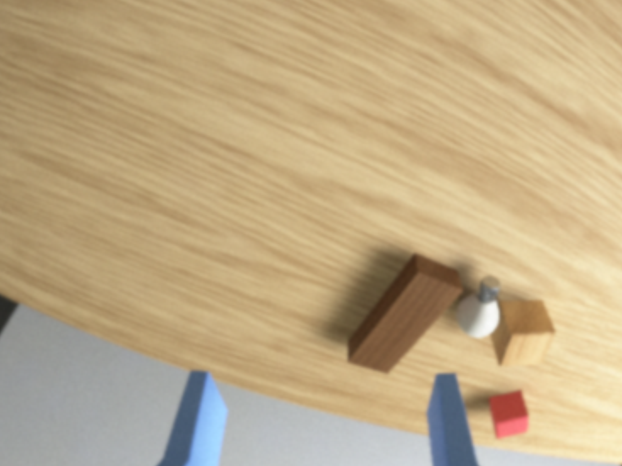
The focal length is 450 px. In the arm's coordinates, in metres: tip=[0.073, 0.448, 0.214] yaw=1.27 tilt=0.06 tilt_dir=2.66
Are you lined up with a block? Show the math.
Block: pixel (404, 314)
Going straight down, the gripper lands at: (335, 162)
Offset right in the image ≈ 0.043 m
Offset up in the image ≈ -0.098 m
Image right, in the arm's axes = (cos(yaw), sin(yaw)) = (cos(1.27), sin(1.27)) = (0.296, 0.955)
Image up, in the arm's axes = (-sin(yaw), cos(yaw)) = (-0.955, 0.296)
Move = offset right * image right + offset up * image up = 0.043 * (0.296, 0.955) + (-0.098) * (-0.955, 0.296) = (0.106, 0.012) m
Target = tip + move = (0.073, 0.448) + (0.106, 0.012) = (0.179, 0.460) m
Distance to move = sqrt(0.106^2 + 0.012^2) = 0.107 m
Lined up (within 0.02 m)? 0.107 >= 0.02, so no
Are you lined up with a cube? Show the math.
Cube: pixel (509, 414)
Going straight down, the gripper lands at: (335, 162)
Offset right in the image ≈ 0.147 m
Offset up in the image ≈ -0.228 m
Image right, in the arm's axes = (cos(yaw), sin(yaw)) = (cos(1.27), sin(1.27)) = (0.296, 0.955)
Image up, in the arm's axes = (-sin(yaw), cos(yaw)) = (-0.955, 0.296)
Move = offset right * image right + offset up * image up = 0.147 * (0.296, 0.955) + (-0.228) * (-0.955, 0.296) = (0.261, 0.073) m
Target = tip + move = (0.073, 0.448) + (0.261, 0.073) = (0.334, 0.521) m
Distance to move = sqrt(0.261^2 + 0.073^2) = 0.271 m
Lined up (within 0.02 m)? 0.271 >= 0.02, so no
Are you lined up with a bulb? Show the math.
Bulb: pixel (480, 309)
Going straight down, the gripper lands at: (335, 162)
Offset right in the image ≈ 0.093 m
Offset up in the image ≈ -0.093 m
Image right, in the arm's axes = (cos(yaw), sin(yaw)) = (cos(1.27), sin(1.27)) = (0.296, 0.955)
Image up, in the arm's axes = (-sin(yaw), cos(yaw)) = (-0.955, 0.296)
Move = offset right * image right + offset up * image up = 0.093 * (0.296, 0.955) + (-0.093) * (-0.955, 0.296) = (0.116, 0.061) m
Target = tip + move = (0.073, 0.448) + (0.116, 0.061) = (0.189, 0.509) m
Distance to move = sqrt(0.116^2 + 0.061^2) = 0.131 m
Lined up (within 0.02 m)? 0.131 >= 0.02, so no
